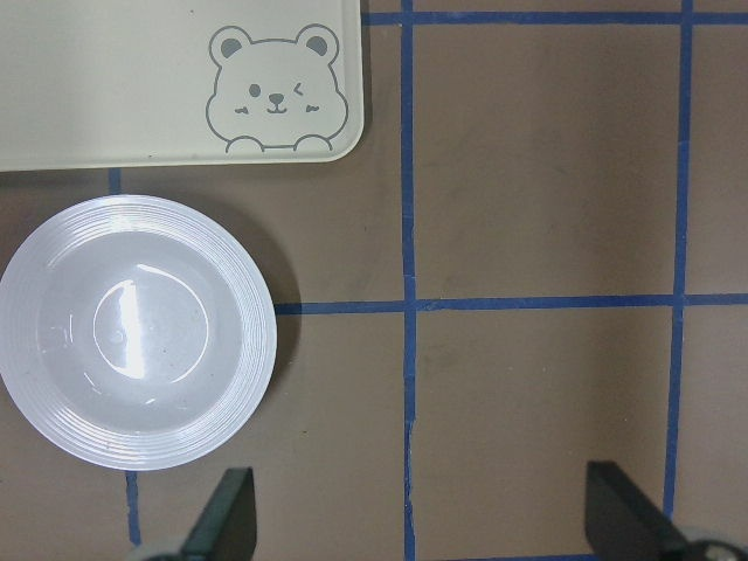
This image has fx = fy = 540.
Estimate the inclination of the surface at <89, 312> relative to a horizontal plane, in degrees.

15

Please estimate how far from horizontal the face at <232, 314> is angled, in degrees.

36

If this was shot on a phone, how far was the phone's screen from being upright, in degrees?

84

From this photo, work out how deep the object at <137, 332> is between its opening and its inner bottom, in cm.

2.6

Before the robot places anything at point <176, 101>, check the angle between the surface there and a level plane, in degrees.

0

